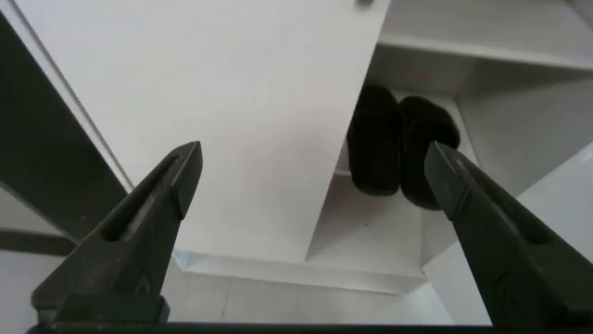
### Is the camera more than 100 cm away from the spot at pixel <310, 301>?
no

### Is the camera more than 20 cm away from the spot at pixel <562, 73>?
yes

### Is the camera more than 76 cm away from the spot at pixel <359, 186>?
no

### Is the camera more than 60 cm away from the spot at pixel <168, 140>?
no

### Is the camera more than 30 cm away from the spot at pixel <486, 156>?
yes

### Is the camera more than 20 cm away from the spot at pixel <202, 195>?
yes

